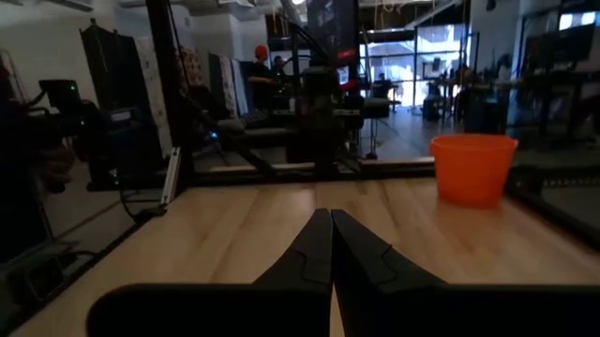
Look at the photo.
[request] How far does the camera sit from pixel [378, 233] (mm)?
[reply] 497 millimeters
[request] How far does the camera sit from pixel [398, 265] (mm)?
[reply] 66 millimeters
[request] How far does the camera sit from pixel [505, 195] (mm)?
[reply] 612 millimeters
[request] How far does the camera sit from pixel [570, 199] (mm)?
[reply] 2512 millimeters
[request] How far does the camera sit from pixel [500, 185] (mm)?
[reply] 556 millimeters
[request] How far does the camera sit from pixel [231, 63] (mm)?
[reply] 4630 millimeters
